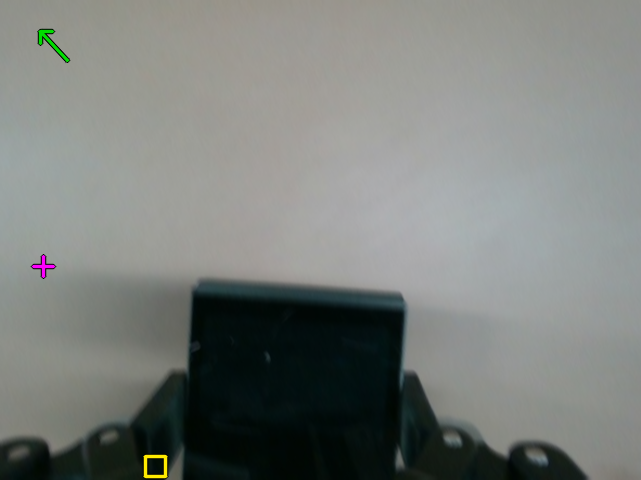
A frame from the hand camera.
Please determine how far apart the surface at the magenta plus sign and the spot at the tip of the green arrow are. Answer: It comes to 0.127 meters.
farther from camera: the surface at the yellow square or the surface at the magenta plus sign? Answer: The surface at the magenta plus sign, by depth.
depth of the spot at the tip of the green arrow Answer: About 0.226 meters.
